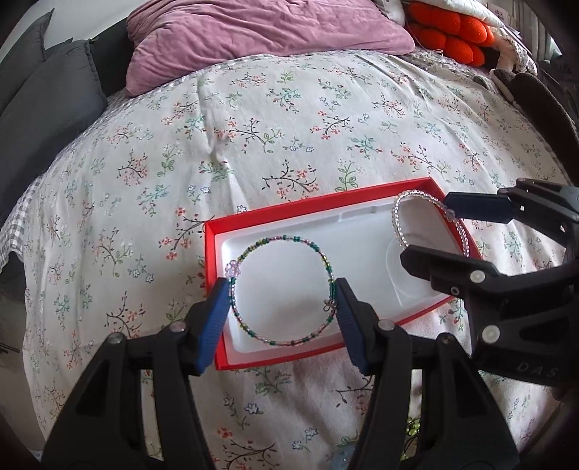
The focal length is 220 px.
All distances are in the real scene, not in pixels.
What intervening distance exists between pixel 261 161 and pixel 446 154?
24.2 cm

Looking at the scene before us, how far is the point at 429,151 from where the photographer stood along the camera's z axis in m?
0.226

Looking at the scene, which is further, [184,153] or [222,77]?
[222,77]

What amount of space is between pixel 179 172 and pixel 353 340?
0.808 feet

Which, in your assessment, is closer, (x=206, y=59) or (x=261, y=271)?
(x=261, y=271)

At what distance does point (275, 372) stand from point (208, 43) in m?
0.569

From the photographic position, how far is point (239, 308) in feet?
0.386

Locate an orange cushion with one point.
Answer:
[452, 32]

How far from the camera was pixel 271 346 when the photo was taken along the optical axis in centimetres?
10.7

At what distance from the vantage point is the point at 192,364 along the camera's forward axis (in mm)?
61

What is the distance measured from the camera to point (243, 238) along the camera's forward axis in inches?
5.79

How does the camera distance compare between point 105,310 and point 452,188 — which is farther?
point 452,188

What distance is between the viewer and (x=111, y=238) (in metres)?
0.198

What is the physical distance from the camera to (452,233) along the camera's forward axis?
132 millimetres

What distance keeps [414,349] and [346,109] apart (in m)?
0.291

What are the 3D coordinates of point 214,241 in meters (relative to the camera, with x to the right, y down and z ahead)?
(-0.044, 0.009, 0.144)

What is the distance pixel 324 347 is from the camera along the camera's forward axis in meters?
0.095

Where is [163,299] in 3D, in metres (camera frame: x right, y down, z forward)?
(-0.098, 0.061, 0.162)
